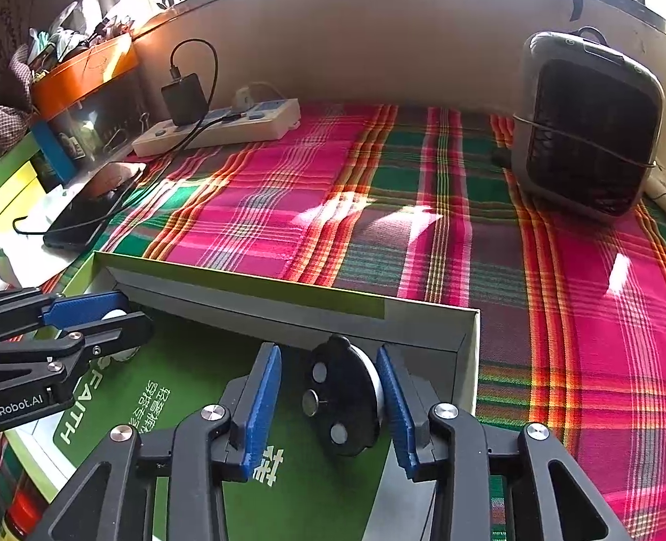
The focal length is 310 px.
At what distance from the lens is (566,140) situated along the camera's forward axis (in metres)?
0.16

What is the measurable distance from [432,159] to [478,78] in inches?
6.58

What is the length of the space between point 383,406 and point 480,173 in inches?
8.63

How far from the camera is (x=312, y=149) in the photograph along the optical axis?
29.5 cm

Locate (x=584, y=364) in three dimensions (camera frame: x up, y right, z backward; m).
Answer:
(-0.048, 0.131, -0.118)

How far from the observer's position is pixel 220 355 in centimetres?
15.2

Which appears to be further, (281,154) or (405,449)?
(281,154)

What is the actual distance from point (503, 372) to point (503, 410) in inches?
0.76

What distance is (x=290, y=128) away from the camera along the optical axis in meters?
0.34

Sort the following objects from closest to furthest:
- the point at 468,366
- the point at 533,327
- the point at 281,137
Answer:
the point at 468,366
the point at 533,327
the point at 281,137

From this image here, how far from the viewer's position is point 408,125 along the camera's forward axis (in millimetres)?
312

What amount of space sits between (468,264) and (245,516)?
17.5 centimetres

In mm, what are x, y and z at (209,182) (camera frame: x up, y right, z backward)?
(86, -119, -278)

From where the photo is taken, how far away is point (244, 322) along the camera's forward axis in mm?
158

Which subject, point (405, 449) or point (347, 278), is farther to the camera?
point (347, 278)

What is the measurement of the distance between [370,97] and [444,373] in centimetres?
37.0

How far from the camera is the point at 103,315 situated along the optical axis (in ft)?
0.52

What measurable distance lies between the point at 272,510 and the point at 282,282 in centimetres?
9.9

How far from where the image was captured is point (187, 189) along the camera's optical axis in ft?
0.92

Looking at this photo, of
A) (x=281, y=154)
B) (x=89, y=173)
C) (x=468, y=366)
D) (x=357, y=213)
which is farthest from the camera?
(x=89, y=173)

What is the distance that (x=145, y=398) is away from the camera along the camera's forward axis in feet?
0.45

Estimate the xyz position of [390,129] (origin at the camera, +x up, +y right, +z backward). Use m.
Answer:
(0.151, 0.062, -0.309)

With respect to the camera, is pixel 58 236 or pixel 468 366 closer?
pixel 468 366
